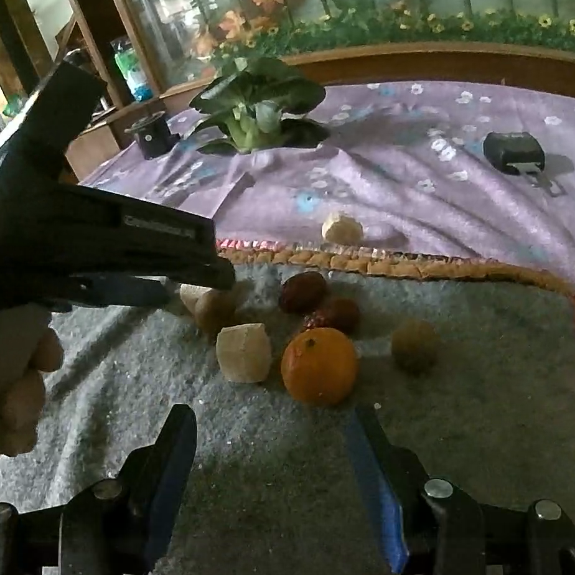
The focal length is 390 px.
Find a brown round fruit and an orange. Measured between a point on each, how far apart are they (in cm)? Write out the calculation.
Brown round fruit: at (305, 290), depth ~ 21.1 cm
Orange: at (318, 369), depth ~ 15.6 cm
Offset across the image ~ 3.6 cm
Depth offset = 21.1 - 15.6 = 5.5 cm
Total distance = sqrt(offset across the image**2 + depth offset**2) = sqrt(3.6**2 + 5.5**2) = 6.6 cm
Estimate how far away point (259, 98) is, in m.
0.364
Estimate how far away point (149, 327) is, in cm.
24.9
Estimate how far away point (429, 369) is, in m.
0.167
